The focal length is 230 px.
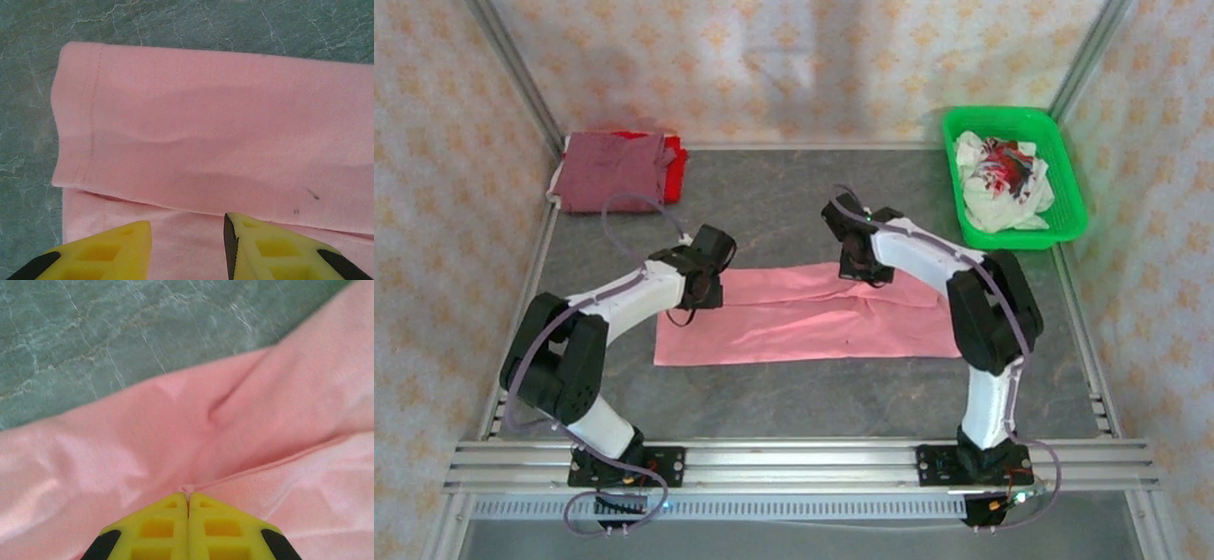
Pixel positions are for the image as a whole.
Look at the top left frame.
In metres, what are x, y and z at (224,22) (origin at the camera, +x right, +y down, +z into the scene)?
(0.022, -0.066, 0.126)

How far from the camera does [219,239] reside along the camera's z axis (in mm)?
130

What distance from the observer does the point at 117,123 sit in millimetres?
138

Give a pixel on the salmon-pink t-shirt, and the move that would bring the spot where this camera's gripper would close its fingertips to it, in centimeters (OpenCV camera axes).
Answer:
(222, 128), offset (2.0, -4.1, 3.4)

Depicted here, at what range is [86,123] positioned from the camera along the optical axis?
14.1 cm

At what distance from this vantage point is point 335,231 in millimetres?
120

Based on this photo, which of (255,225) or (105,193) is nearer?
(255,225)

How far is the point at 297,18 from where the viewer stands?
120 millimetres

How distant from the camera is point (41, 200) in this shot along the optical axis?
148 millimetres

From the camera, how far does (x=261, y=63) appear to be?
0.123 meters

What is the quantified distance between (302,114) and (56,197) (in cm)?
15.5

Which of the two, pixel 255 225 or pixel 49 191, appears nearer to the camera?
pixel 255 225

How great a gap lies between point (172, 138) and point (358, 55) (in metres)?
0.106

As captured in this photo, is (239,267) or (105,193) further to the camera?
(105,193)

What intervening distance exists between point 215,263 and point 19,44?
183mm

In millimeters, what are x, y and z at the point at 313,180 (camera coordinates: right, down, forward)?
(68, 21, 121)

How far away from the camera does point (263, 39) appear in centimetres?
12.3

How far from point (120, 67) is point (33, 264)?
0.108 metres
